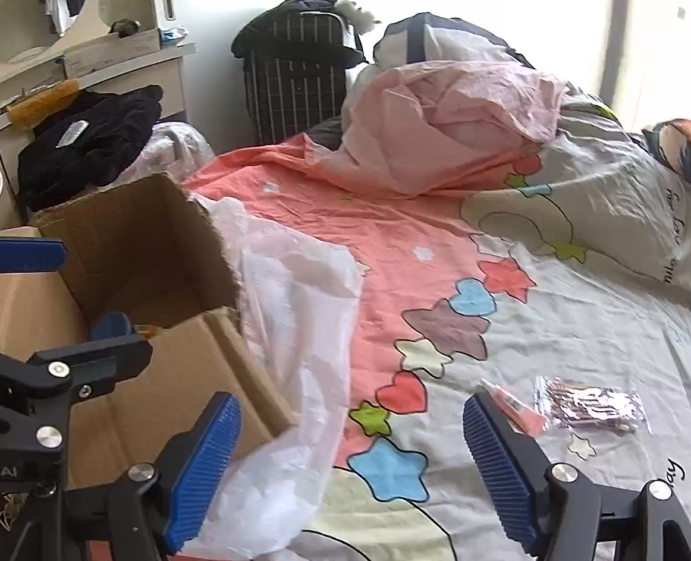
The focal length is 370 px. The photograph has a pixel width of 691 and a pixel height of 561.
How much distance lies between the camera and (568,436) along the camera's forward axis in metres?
0.27

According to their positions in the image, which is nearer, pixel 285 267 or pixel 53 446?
pixel 53 446

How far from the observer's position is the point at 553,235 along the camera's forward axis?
49.8 cm

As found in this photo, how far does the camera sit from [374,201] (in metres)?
0.57

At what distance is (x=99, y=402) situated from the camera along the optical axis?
13.5 cm

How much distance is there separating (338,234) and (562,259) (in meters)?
0.33

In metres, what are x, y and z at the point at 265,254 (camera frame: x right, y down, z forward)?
(-0.102, -0.034, 0.460)

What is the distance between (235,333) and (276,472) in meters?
0.14

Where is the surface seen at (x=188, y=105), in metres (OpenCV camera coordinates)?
(-0.365, -0.415, 0.732)

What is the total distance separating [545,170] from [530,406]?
381 mm

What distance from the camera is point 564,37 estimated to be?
2.979 ft

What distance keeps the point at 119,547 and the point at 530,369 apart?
370 millimetres

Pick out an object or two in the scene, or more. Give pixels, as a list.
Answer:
- pink tube (514, 410)

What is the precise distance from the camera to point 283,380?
311 mm

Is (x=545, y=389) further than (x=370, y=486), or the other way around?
(x=545, y=389)

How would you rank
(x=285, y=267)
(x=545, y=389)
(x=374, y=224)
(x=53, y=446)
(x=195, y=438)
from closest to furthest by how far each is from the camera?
(x=53, y=446), (x=195, y=438), (x=545, y=389), (x=285, y=267), (x=374, y=224)

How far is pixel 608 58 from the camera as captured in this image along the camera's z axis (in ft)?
2.83

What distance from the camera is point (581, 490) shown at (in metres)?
0.06
